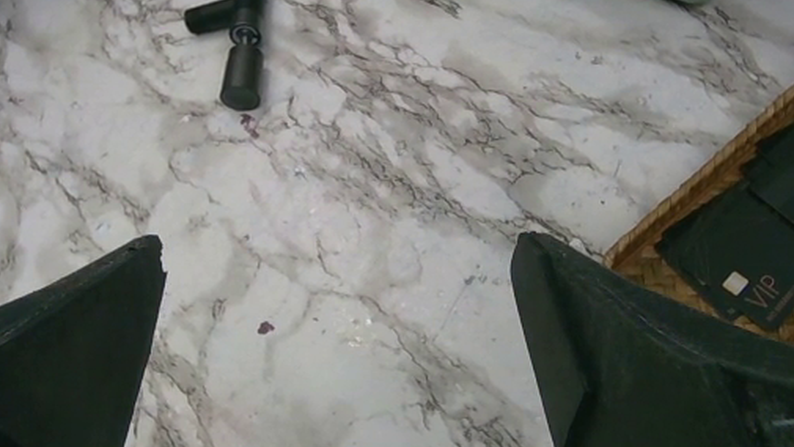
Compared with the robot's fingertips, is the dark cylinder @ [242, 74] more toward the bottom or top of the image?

The dark cylinder @ [242, 74] is nearer the top of the image than the robot's fingertips.

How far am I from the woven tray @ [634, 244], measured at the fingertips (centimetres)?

21.0 cm from the fingertips.

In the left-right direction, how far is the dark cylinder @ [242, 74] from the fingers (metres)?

Should be 0.077 m to the left.

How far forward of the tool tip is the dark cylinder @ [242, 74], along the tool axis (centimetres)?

Roughly 24.4 cm ahead of the tips.

